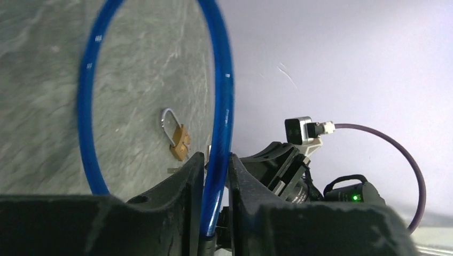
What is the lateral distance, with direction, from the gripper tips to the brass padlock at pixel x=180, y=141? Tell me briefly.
About 0.079 m to the left.
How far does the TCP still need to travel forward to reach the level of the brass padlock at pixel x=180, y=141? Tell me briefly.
0.169 m in the pointing direction.
